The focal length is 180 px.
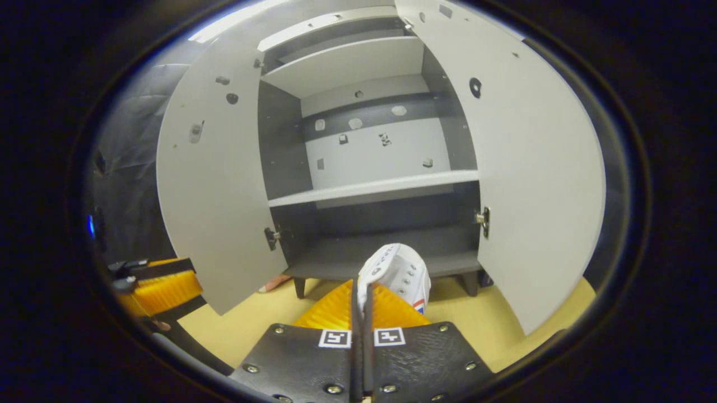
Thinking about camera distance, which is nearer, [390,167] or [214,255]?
[214,255]

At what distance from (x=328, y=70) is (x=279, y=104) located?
0.671ft

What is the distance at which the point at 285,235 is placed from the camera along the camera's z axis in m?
0.43

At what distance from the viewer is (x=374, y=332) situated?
6.4 cm

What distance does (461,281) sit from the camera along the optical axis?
14.88 inches

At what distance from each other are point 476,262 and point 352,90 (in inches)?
27.91

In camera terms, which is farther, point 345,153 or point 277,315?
point 345,153

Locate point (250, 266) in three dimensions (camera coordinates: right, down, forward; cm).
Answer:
(-21.4, 13.8, 29.0)

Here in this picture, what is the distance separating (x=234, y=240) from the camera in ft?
0.88

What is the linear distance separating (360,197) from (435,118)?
40.6cm

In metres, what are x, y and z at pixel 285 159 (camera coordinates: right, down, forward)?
(-0.225, -0.160, 0.501)

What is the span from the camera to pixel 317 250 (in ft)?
1.62

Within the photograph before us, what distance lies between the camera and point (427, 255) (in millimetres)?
362

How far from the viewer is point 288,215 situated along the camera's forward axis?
1.509ft

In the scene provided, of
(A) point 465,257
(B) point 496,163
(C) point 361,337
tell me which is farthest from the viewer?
(A) point 465,257

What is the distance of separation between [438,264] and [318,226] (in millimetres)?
429

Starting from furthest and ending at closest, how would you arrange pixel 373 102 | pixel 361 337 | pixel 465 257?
1. pixel 373 102
2. pixel 465 257
3. pixel 361 337

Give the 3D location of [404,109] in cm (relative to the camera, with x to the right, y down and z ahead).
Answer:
(15.6, -37.1, 52.2)

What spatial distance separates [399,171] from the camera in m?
0.58

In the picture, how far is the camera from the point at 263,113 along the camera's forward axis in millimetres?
390

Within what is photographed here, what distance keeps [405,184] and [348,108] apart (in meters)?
0.45

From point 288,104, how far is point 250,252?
0.56 meters
